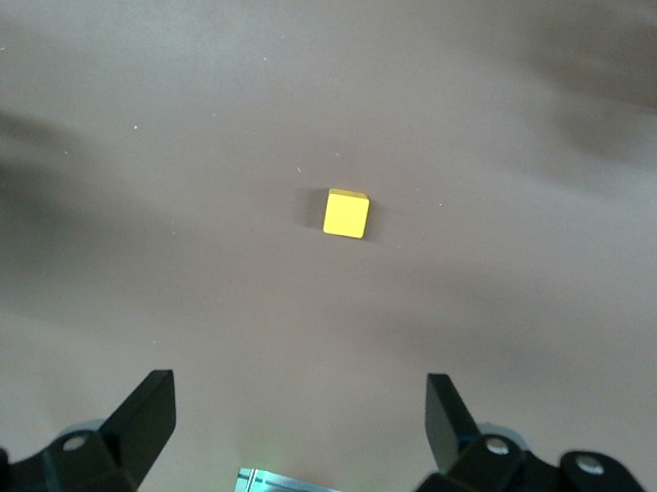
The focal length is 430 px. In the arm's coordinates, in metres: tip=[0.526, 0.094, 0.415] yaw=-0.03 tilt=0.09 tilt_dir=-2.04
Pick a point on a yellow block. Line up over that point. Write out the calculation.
Yellow block: at (348, 206)
Where the gripper would land: (332, 217)
Gap right in the picture ≈ 0.020 m
Gap up in the picture ≈ 0.014 m
Picture right, in the arm's axes = (cos(yaw), sin(yaw)) = (cos(-0.03), sin(-0.03)) = (1.000, -0.030)
Picture up, in the arm's axes = (-sin(yaw), cos(yaw)) = (0.030, 1.000)
Move = gap right · picture right + gap up · picture up = 0.020 · (1.000, -0.030) + 0.014 · (0.030, 1.000) = (0.020, 0.013) m
New position = tip + move = (0.526, 0.094) + (0.020, 0.013) = (0.546, 0.107) m
Length of the move = √(0.020² + 0.013²) = 0.024 m
Already lined up (within 0.02 m)? 0.024 ≥ 0.02, so no
